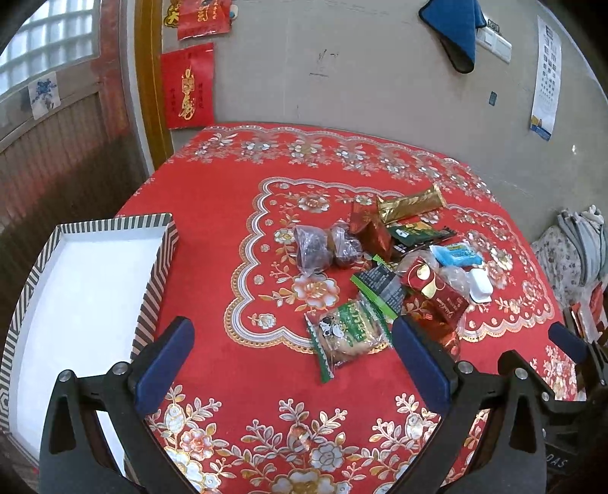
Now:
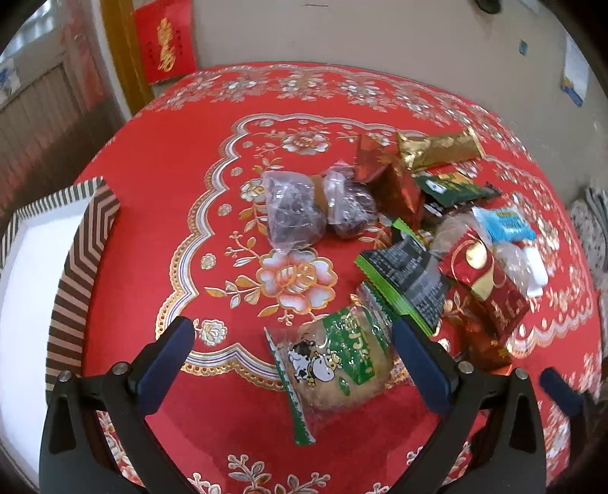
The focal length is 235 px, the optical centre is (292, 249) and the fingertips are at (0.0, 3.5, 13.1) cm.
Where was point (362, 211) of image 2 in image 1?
[354, 250]
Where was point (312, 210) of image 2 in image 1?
[326, 249]
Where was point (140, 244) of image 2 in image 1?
[202, 266]
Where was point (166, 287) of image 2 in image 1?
[230, 295]
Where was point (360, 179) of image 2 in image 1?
[352, 231]
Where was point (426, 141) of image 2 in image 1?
[397, 202]
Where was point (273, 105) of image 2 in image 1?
[286, 169]
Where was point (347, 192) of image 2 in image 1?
[346, 239]
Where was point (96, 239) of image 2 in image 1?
[167, 260]
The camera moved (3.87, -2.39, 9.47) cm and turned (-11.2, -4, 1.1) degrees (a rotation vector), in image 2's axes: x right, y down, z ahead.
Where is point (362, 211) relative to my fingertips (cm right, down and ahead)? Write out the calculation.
In image 1: (354, 250)
Lens distortion: too large to triangulate
Depth by eye ~ 14.0 cm
Right of the camera ~ 4.4 cm
Down from the camera ~ -2.4 cm
From the fingertips = (right, down, depth) - fingertips = (4.4, -2.4, 14.0) - (0.0, 3.5, 13.1) = (4.4, -5.9, 0.9) cm
Would the fingertips close on that exact spot? no
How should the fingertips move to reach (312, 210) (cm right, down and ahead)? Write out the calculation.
In image 1: (326, 249)
Lens distortion: small
Without the rotation = (326, 249) rotated by (11.2, 4, -1.1) degrees = (343, 201)
Parallax in x = 343 - 312 = 31 px
Pixels from centre = 343 - 292 = 51 px
Depth = (focal length * move right - pixels from centre * move ahead) / parallax = (235 * 3.87 - 51 * 9.47) / 31 = (909.45 - 482.97) / 31 = 426.48 / 31 = 13.8 cm
Right of the camera = (x - centre x) * depth / focal length = (312 - 292) * 13.8 / 235 = 1.2 cm
Down from the camera = (y - centre y) * depth / focal length = (210 - 249) * 13.8 / 235 = -2.3 cm
From the fingertips = (right, down, depth) - fingertips = (1.2, -2.3, 13.8) - (0.0, 3.5, 13.1) = (1.2, -5.8, 0.7) cm
Would the fingertips close on that exact spot? no
